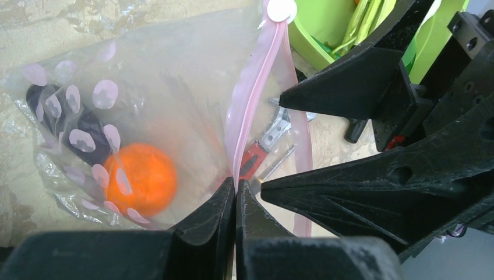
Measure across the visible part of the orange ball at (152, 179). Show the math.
Real size ~ 6.9 cm
Edges: (110, 178), (177, 180)
Apparent size = sqrt((177 - 110)**2 + (180 - 178)**2) = 67 px
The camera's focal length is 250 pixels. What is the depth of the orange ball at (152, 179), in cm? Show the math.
Distance = focal length * real size / apparent size = 250 * 6.9 / 67 = 25.7 cm
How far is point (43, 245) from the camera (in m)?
0.031
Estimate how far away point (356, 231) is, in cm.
13.9
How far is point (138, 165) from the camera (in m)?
0.265
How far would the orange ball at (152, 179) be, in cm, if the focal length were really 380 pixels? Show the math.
Distance = focal length * real size / apparent size = 380 * 6.9 / 67 = 39.1 cm
